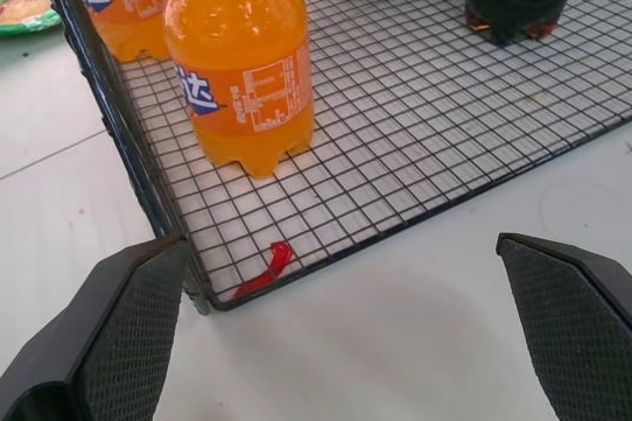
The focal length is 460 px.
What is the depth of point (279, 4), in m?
0.185
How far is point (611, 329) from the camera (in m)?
0.067
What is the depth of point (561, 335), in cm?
8.1
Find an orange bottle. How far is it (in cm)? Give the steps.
Position in the image: (238, 62)
Edge pixels: (171, 57), (307, 28)
Span in the image = sqrt((307 - 171)**2 + (57 - 28)**2) = 139 px
Physical span ~ 6.1 cm
Depth = focal length * physical span / span in the image = 460 * 6.1 / 139 = 20.2 cm
